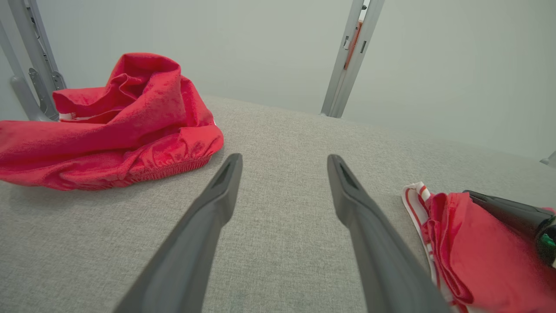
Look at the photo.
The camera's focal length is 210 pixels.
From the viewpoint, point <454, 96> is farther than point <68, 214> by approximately 52.8 centimeters.
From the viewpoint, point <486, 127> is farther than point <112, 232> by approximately 59.0 centimeters.
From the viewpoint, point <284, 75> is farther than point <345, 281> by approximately 54.9 centimeters.
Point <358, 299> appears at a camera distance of 17.5 centimeters.
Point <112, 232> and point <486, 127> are 112.5 centimeters apart.
